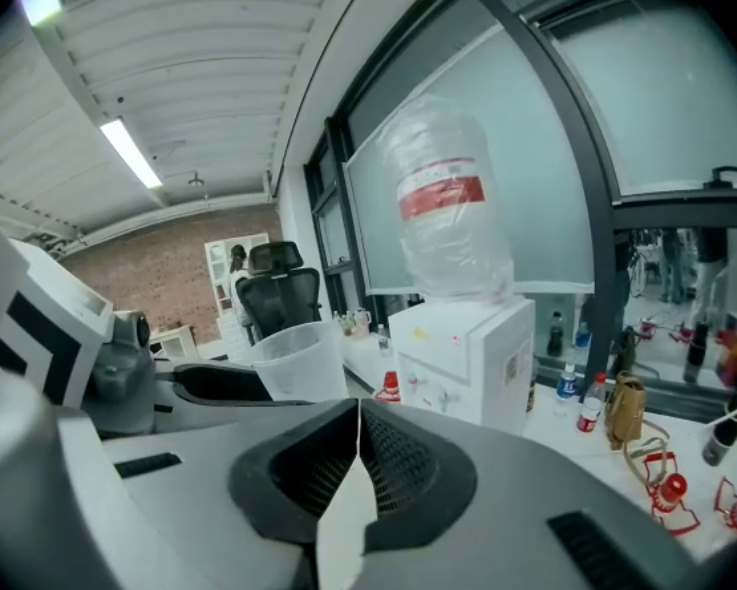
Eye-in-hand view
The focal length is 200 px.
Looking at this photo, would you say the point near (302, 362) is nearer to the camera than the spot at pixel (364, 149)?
yes

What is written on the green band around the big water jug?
The band around the big water jug is red and white, not green.

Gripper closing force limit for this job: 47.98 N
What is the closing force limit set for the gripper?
The gripper's closing force limit is 47.98 N.

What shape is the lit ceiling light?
A long, thin rectangle

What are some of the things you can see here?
Water dispenser, office chair, bottles, tan bag, windows

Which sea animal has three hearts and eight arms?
An octopus

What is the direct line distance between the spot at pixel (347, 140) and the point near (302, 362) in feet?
7.2 ft

